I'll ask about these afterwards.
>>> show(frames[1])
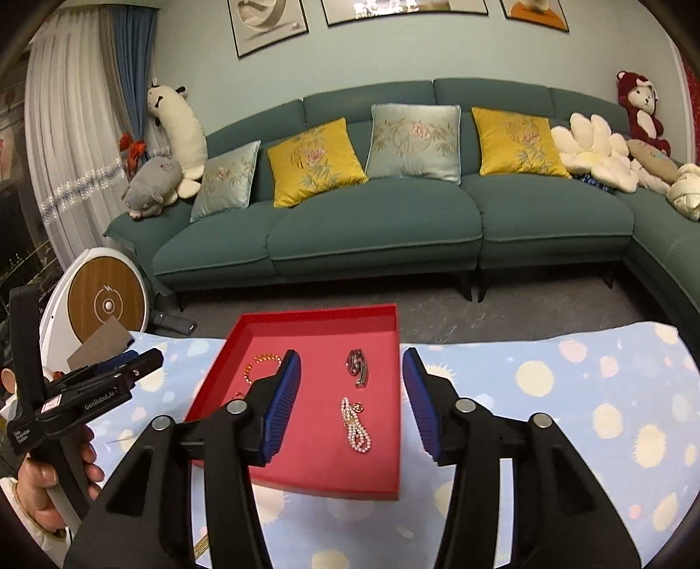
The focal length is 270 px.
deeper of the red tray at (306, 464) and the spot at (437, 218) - The spot at (437, 218).
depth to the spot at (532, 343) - 29.5cm.
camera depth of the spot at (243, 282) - 100.9cm.
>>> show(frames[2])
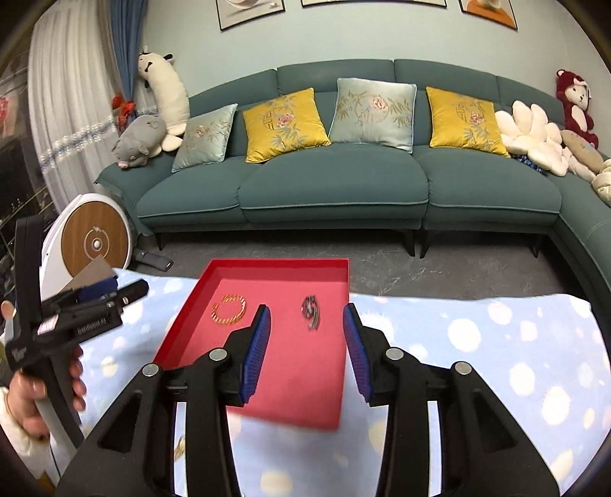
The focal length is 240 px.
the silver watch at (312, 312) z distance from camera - 32.7cm.
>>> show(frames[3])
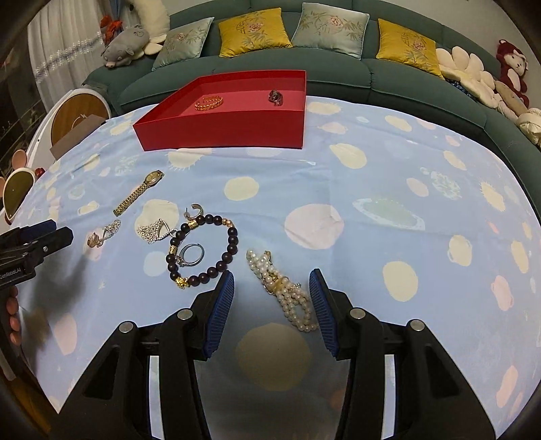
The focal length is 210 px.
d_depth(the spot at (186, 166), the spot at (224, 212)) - 4.7cm.
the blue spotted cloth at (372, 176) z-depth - 20.2cm.
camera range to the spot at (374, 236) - 15.7cm.
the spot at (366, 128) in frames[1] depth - 117.7cm.
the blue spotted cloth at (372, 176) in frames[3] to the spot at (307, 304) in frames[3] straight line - 15.2cm.
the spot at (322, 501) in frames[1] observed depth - 19.7cm.
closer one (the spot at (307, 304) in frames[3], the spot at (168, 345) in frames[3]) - The spot at (168, 345) in frames[3].
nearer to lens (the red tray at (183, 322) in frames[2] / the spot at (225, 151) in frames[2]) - The red tray at (183, 322) in frames[2].
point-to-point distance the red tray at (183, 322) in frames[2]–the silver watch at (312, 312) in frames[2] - 19.6cm.
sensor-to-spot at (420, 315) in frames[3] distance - 11.2cm.
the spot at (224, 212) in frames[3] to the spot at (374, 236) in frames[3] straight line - 13.2cm.
